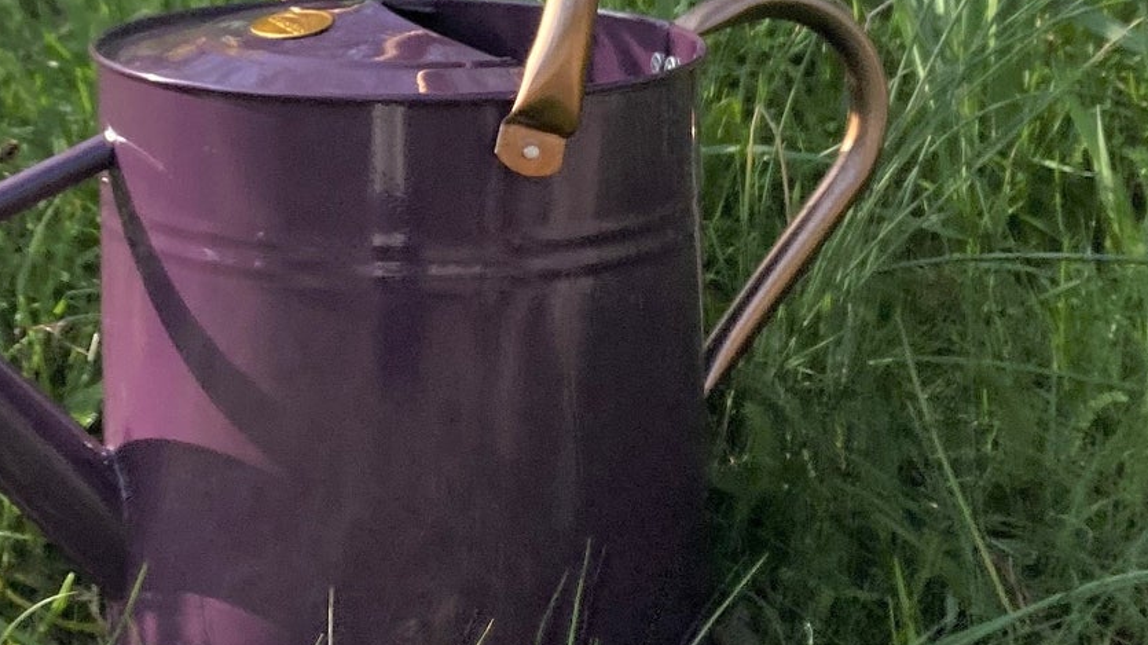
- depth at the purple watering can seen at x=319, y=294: 0.971 meters
